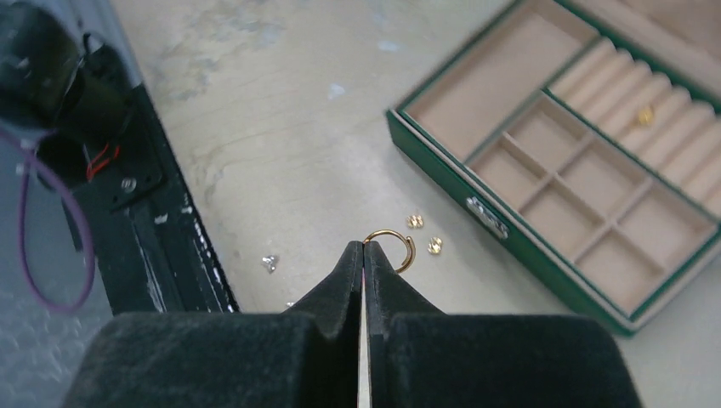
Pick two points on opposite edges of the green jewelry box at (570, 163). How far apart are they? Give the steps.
Real size ~ 19.2 cm
Edges: (499, 240), (682, 45)
Apparent size = sqrt((682 - 499)**2 + (240 - 45)**2) = 267 px
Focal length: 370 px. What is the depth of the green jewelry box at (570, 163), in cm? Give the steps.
Distance from the camera = focal length * real size / apparent size = 370 * 19.2 / 267 = 26.6 cm
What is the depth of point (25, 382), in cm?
34.8
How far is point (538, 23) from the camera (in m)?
0.304
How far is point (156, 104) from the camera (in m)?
0.408
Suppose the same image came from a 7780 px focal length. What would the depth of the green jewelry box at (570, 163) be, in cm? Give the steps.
Distance from the camera = focal length * real size / apparent size = 7780 * 19.2 / 267 = 559.5 cm
